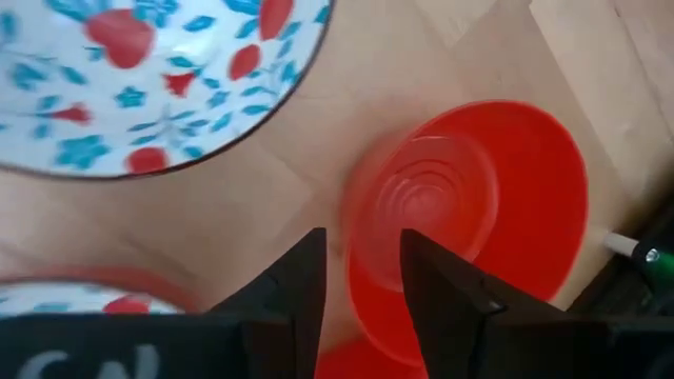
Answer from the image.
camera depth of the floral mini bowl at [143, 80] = 11.6 cm
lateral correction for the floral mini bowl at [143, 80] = left
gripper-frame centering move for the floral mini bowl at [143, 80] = left by 7.7 cm; up by 5.0 cm
